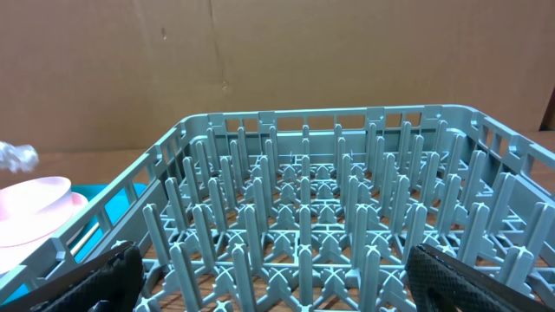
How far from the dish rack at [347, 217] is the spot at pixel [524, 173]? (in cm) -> 20.9
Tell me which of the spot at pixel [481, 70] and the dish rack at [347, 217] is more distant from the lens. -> spot at pixel [481, 70]
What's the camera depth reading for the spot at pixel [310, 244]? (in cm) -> 31.8
